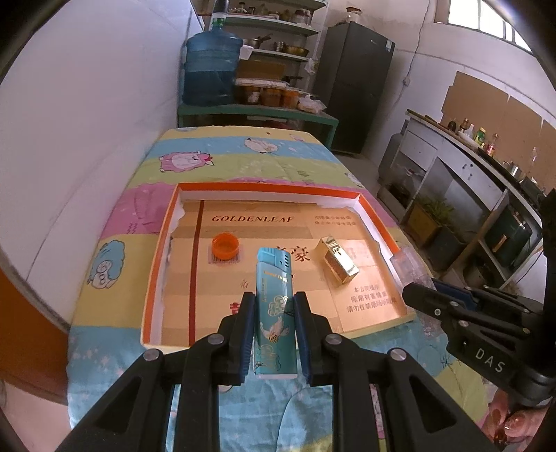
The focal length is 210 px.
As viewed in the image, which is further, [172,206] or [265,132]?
[265,132]

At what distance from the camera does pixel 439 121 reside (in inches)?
47.70

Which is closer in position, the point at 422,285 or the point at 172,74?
the point at 422,285

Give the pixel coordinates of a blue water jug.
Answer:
(211, 66)

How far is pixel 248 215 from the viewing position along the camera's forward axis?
0.301 m

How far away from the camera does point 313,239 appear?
284mm

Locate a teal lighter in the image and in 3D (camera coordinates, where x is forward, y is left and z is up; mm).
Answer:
[275, 313], at (118, 0, -41)

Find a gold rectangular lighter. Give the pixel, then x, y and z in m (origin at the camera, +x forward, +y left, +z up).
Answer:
(337, 260), at (0.242, -0.073, -0.021)

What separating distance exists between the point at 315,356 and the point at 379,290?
0.706 ft

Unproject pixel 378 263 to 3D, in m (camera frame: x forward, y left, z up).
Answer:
(0.277, -0.146, -0.031)

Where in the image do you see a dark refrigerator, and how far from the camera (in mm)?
[354,83], 1521 mm

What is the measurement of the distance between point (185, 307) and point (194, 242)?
8.1 centimetres

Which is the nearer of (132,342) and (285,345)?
(285,345)

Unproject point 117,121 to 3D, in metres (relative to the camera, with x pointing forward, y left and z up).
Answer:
(0.252, 0.277, 0.212)

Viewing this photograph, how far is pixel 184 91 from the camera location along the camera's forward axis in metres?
0.749

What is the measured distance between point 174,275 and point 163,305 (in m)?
0.035

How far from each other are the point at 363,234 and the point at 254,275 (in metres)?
0.189

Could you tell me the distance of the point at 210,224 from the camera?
27.1 cm

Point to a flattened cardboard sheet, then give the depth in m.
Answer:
(271, 223), 0.295 m

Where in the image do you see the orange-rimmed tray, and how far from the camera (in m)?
(379,223), 0.302 m

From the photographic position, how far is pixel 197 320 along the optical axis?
18.2cm

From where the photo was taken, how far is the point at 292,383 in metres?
0.157

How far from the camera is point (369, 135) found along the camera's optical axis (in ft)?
6.843
